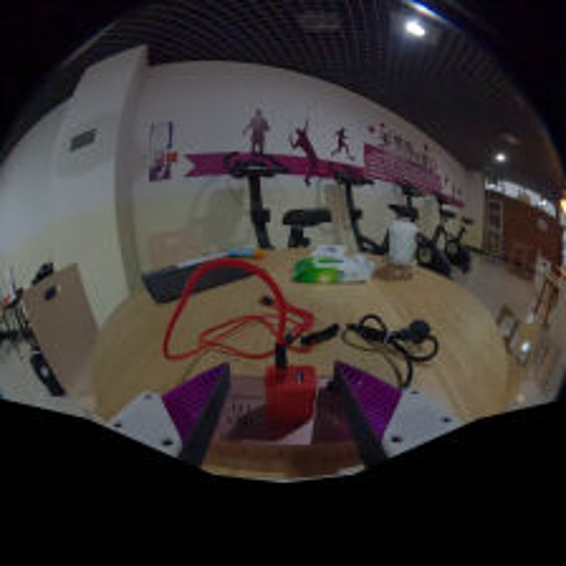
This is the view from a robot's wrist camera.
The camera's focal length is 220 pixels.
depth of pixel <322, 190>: 2.32 meters
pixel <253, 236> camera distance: 2.15 meters
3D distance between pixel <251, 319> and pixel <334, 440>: 0.27 meters
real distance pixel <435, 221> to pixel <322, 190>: 2.90 meters
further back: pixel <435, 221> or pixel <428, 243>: Pixel <435, 221>
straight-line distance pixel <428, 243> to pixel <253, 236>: 2.32 meters
